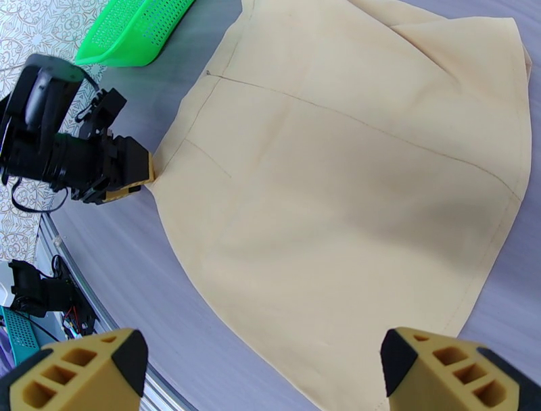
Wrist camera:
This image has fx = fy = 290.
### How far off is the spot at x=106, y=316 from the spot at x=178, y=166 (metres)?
About 0.261m

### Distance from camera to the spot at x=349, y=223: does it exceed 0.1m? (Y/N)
Y

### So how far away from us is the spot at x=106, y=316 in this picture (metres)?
About 0.361m

